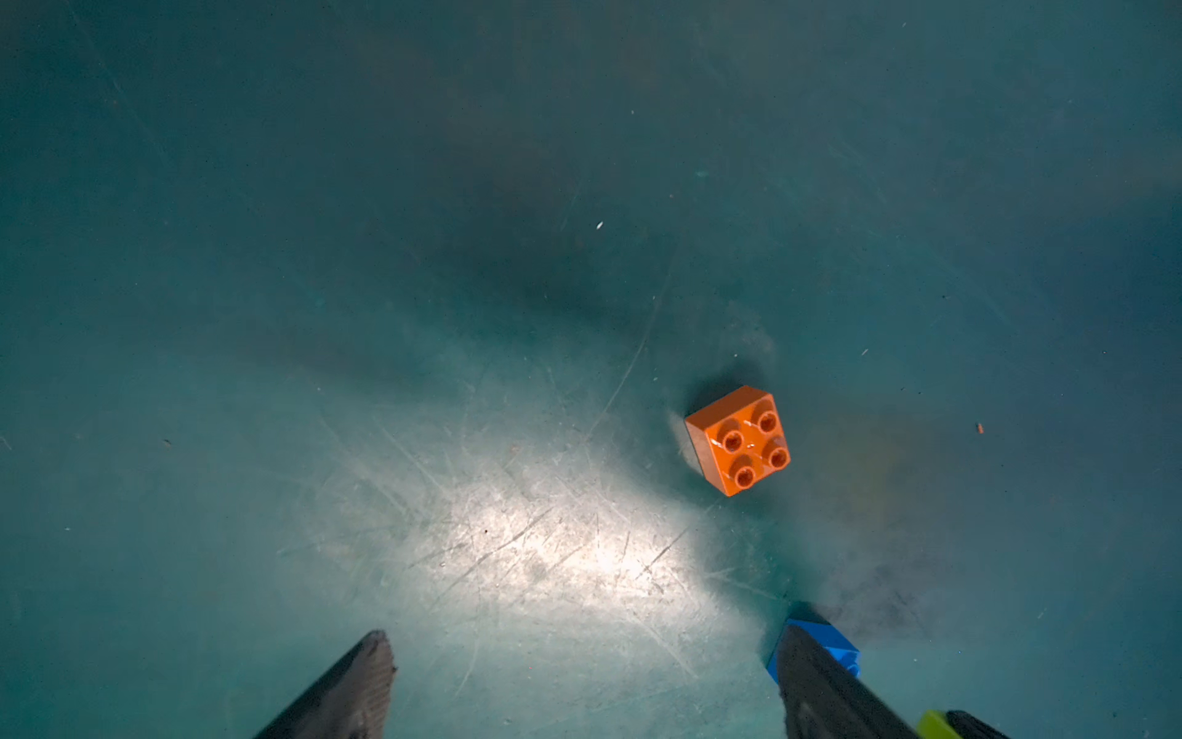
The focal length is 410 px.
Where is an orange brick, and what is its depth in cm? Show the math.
Pixel: (736, 432)
Edges: (700, 462), (779, 418)
Apparent size = sqrt((779 - 700)^2 + (462 - 418)^2) = 90 px
Actual size ≈ 3.5 cm
Depth = focal length * actual size / apparent size = 410 * 3.5 / 90 = 15.9 cm
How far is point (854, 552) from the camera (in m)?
0.216
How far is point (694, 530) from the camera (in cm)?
19.4
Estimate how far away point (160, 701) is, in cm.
16.4
